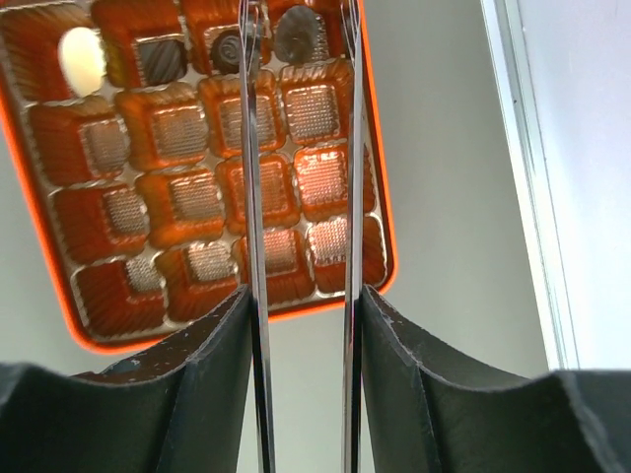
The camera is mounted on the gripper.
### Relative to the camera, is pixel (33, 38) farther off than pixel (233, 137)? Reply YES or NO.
NO.

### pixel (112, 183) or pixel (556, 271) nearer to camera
Pixel (112, 183).

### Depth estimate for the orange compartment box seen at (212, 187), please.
0.249m.

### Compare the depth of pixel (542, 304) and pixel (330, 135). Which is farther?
Pixel (542, 304).

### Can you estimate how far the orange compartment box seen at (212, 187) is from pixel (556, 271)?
0.263m.

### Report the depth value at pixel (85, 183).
0.224m.

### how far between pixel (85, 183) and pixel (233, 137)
0.091m.

